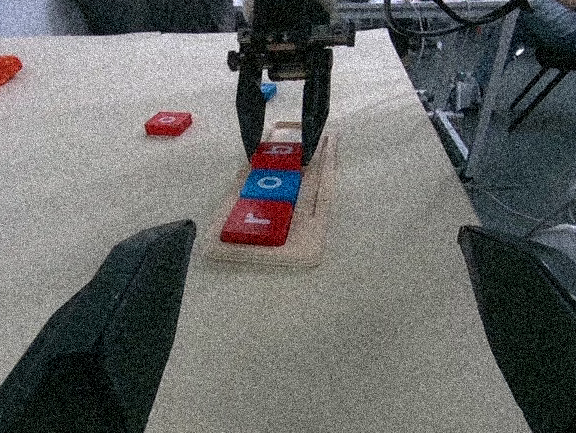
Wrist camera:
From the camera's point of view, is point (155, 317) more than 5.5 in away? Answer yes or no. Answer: no
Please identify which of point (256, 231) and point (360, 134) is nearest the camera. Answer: point (256, 231)
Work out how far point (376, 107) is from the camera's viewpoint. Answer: 14.0 in
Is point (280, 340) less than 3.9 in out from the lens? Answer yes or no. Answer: no
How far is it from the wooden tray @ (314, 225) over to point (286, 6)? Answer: 5.4 in
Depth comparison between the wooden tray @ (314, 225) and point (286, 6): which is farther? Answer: point (286, 6)
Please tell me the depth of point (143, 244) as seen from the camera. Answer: 3.0 in
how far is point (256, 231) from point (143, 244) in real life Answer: 4.3 in
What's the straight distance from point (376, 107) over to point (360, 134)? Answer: 2.8 in
